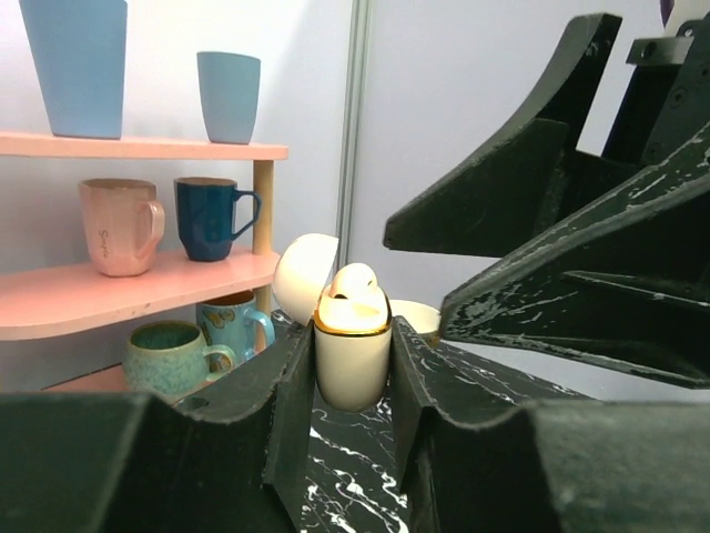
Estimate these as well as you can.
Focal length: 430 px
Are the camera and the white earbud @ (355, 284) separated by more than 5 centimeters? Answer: Yep
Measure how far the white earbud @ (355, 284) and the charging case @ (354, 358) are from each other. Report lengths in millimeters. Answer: Roughly 21 millimeters.
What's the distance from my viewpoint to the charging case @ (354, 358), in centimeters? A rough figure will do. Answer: Estimated at 11 centimeters.
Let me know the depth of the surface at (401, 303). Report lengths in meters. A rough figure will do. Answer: It's roughly 0.87 meters from the lens.
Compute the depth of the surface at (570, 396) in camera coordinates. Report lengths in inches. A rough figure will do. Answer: Estimated at 28 inches.
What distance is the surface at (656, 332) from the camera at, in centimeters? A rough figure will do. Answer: Depth: 12 centimeters.
